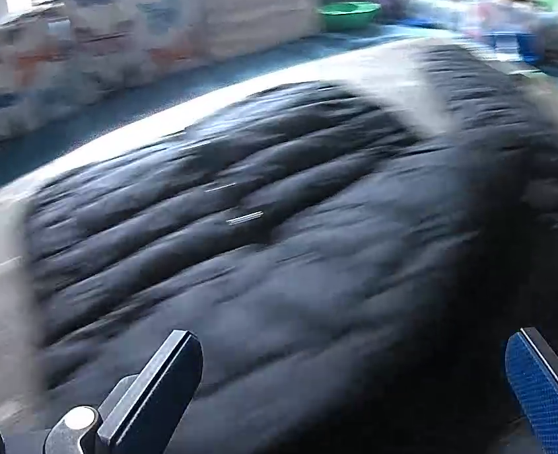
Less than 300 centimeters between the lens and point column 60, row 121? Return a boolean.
true
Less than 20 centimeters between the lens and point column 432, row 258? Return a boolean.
false
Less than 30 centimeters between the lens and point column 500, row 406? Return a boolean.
true
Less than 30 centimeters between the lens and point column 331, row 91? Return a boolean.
false
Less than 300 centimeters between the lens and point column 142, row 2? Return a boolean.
true
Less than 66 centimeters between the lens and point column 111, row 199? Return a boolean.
true
